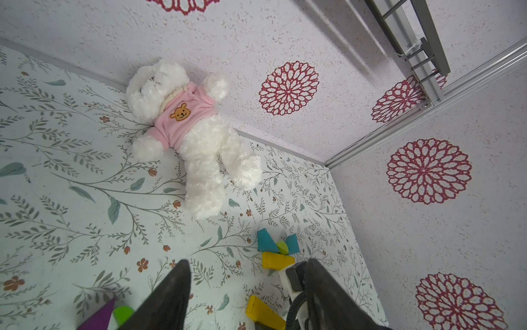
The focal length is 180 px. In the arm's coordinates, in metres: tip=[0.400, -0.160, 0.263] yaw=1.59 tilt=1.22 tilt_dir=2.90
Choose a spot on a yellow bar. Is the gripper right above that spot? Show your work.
Yellow bar: at (258, 312)
Spot straight below the gripper: (145, 298)
Gap right in the image: about 0.185 m
Gap up in the image: about -0.013 m
Image right, in the arm's axes = (cos(yaw), sin(yaw)) = (cos(1.59), sin(1.59)) = (-0.019, 1.000)
Image up, in the arm's axes = (-sin(yaw), cos(yaw)) = (-1.000, -0.019)
Move = gap right * image right + gap up * image up = 0.185 * (-0.019, 1.000) + (-0.013) * (-1.000, -0.019) = (0.009, 0.185) m
Goal = tip + move = (0.400, -0.160) + (0.009, 0.185) = (0.409, 0.025) m
Length of the move = sqrt(0.009^2 + 0.185^2) = 0.185 m
Lined up (within 0.02 m)? 0.185 >= 0.02, so no
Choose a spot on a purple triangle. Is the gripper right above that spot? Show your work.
Purple triangle: at (101, 315)
Spot straight below the gripper: (145, 298)
Gap right in the image: about -0.046 m
Gap up in the image: about -0.018 m
Image right, in the arm's axes = (cos(yaw), sin(yaw)) = (cos(1.59), sin(1.59)) = (-0.019, 1.000)
Image up, in the arm's axes = (-sin(yaw), cos(yaw)) = (-1.000, -0.019)
Move = gap right * image right + gap up * image up = -0.046 * (-0.019, 1.000) + (-0.018) * (-1.000, -0.019) = (0.019, -0.046) m
Goal = tip + move = (0.400, -0.160) + (0.019, -0.046) = (0.419, -0.206) m
Length of the move = sqrt(0.019^2 + (-0.046)^2) = 0.050 m
Lined up (within 0.02 m)? 0.050 >= 0.02, so no
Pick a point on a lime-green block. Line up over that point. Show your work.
Lime-green block: at (282, 246)
Spot straight below the gripper: (145, 298)
Gap right in the image: about 0.250 m
Gap up in the image: about 0.098 m
Image right, in the arm's axes = (cos(yaw), sin(yaw)) = (cos(1.59), sin(1.59)) = (-0.019, 1.000)
Image up, in the arm's axes = (-sin(yaw), cos(yaw)) = (-1.000, -0.019)
Move = gap right * image right + gap up * image up = 0.250 * (-0.019, 1.000) + 0.098 * (-1.000, -0.019) = (-0.103, 0.248) m
Goal = tip + move = (0.400, -0.160) + (-0.103, 0.248) = (0.297, 0.088) m
Length of the move = sqrt((-0.103)^2 + 0.248^2) = 0.269 m
Lined up before the move (within 0.02 m)? 0.269 >= 0.02, so no
